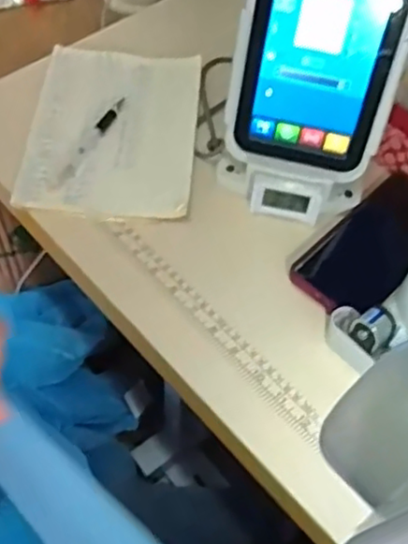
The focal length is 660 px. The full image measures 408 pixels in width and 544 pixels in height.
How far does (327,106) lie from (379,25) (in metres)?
0.073

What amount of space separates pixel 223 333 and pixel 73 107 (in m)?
0.282

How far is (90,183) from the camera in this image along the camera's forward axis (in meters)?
0.612

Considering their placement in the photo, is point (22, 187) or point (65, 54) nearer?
point (22, 187)

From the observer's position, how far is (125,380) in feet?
3.534

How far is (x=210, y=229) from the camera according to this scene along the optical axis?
59.4 centimetres

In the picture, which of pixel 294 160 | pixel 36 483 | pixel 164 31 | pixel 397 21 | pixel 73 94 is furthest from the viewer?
pixel 164 31

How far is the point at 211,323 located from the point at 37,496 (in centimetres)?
24.0

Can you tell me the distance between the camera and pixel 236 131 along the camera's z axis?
0.594 meters

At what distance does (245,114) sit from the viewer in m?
0.582

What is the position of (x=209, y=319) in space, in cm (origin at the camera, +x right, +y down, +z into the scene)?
(0.4, 4.0, 54.1)

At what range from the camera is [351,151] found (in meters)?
0.579

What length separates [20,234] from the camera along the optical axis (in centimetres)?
87.1

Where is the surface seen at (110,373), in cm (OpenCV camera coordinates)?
(-15.2, 16.5, 105.6)

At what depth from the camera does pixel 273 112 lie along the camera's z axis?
1.899ft

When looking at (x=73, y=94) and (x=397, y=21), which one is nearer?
(x=397, y=21)

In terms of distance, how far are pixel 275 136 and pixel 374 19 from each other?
0.120 meters

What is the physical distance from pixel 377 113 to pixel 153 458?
2.480 feet

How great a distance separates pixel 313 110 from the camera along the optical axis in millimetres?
571

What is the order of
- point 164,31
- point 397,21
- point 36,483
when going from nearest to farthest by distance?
point 36,483
point 397,21
point 164,31

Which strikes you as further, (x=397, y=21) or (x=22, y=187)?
(x=22, y=187)

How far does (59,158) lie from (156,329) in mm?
182

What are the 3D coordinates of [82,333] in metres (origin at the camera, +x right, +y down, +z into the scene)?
(-0.179, 0.092, 0.962)
